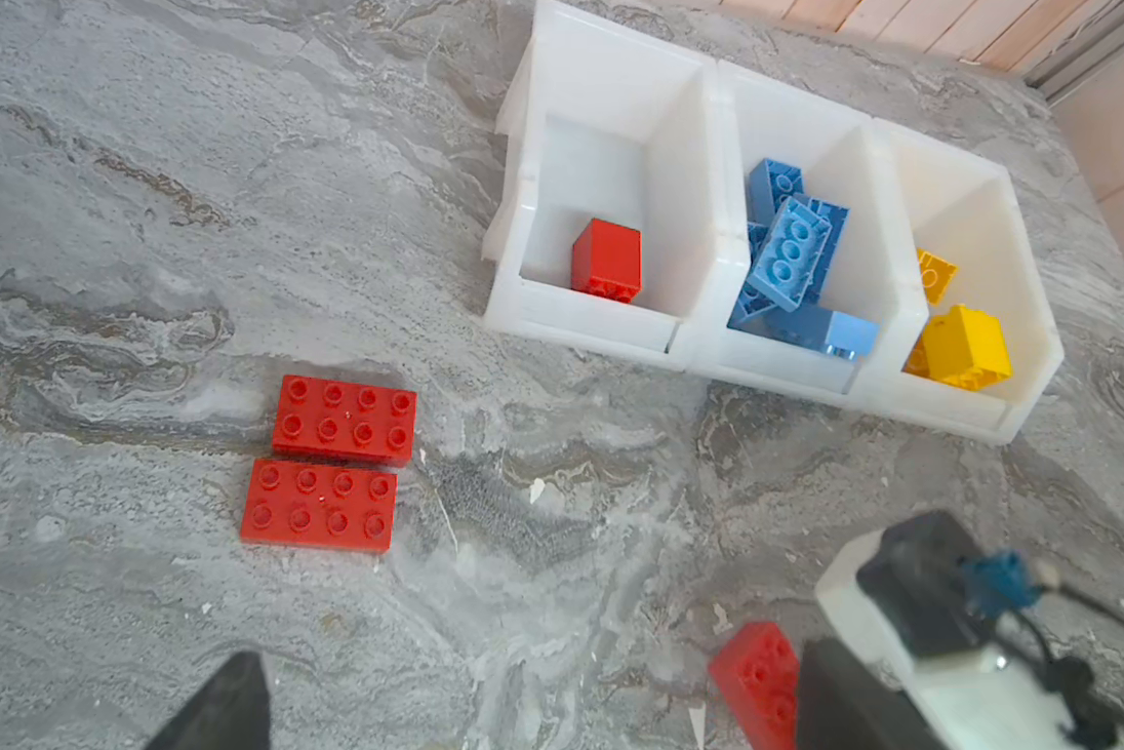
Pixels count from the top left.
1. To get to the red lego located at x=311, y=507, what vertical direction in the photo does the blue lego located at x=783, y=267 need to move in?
Down.
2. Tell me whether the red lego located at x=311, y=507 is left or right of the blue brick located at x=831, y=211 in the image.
Left.
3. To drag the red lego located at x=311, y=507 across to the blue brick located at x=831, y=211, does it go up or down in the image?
Up.
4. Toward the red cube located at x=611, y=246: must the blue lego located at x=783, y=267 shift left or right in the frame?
Left.
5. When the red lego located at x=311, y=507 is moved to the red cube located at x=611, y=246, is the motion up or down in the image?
Up.
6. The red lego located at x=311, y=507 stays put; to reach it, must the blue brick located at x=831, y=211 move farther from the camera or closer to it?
Closer.
